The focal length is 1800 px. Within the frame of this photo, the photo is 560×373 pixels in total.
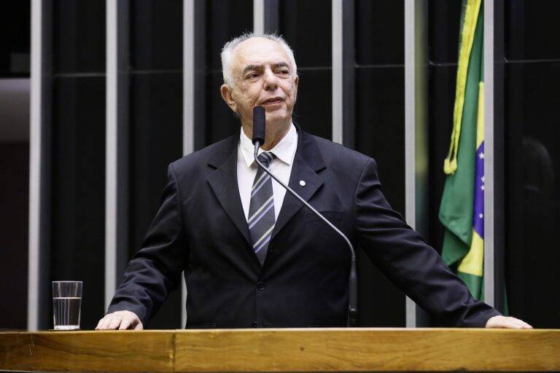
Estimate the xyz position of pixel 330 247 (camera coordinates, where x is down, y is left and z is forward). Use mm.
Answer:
(185, -154, 5467)

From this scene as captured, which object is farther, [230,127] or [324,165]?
[230,127]

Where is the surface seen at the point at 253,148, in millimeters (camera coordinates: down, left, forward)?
(-122, 85, 5748)

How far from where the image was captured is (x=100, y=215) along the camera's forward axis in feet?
38.9

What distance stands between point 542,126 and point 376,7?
1366 millimetres

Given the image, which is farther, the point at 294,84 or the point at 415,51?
the point at 415,51

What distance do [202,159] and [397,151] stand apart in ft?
17.6

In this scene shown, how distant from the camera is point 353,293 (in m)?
4.74

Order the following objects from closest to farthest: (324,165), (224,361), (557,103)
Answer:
(224,361) < (324,165) < (557,103)

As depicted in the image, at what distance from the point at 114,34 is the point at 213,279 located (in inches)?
247

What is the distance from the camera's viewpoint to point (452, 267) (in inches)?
424

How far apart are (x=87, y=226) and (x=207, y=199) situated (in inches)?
248

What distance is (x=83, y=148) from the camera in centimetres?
1190

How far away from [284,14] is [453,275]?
21.6 feet

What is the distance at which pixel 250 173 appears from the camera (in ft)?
18.8

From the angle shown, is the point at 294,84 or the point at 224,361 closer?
the point at 224,361

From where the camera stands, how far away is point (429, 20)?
11153mm

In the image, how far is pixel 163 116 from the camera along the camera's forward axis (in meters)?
11.7

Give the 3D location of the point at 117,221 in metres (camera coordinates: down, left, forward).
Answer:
(0.23, 1.04, 11.54)

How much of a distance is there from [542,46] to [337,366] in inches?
303

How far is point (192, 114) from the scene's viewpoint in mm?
11401

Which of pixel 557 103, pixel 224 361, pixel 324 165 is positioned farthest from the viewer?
pixel 557 103

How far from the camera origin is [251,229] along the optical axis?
547 cm
